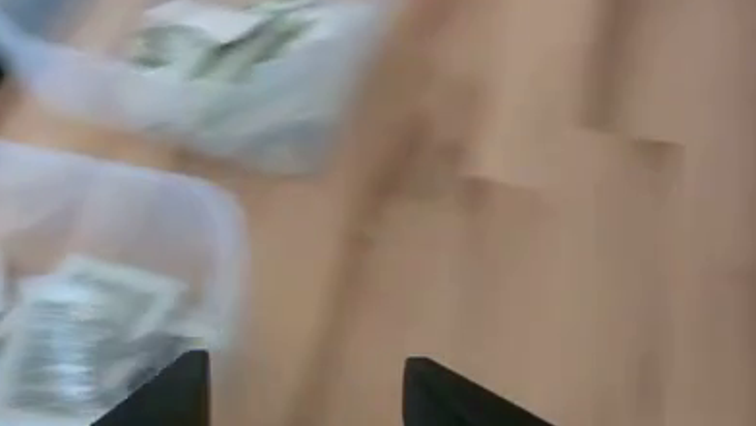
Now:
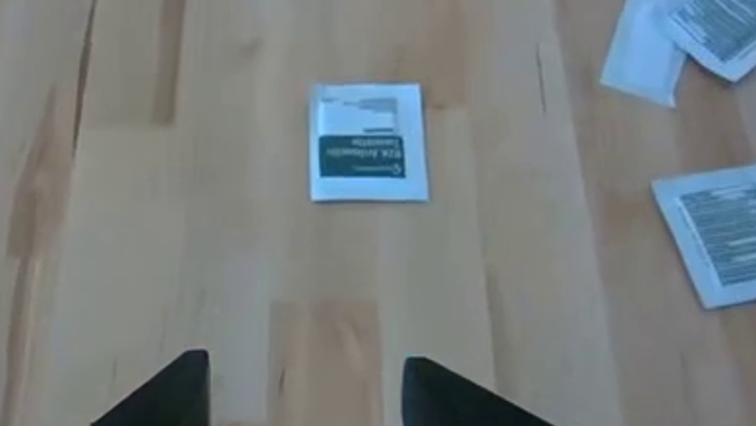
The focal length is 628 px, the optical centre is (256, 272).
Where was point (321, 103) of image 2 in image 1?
out of view
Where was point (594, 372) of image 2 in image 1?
out of view
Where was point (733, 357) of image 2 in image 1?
out of view
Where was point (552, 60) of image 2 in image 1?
out of view
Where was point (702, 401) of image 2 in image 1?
out of view
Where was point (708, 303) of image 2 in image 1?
out of view
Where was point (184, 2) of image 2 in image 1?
out of view
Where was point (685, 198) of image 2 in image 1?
out of view
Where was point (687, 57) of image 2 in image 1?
out of view
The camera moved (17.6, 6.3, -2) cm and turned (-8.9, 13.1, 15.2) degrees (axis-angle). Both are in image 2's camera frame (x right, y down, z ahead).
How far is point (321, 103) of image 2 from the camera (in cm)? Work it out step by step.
In image 1: out of view, so can't triangulate
Estimated depth ≈ 27.9 cm
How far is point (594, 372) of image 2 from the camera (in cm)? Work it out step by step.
In image 1: out of view, so can't triangulate
Estimated depth ≈ 23.8 cm
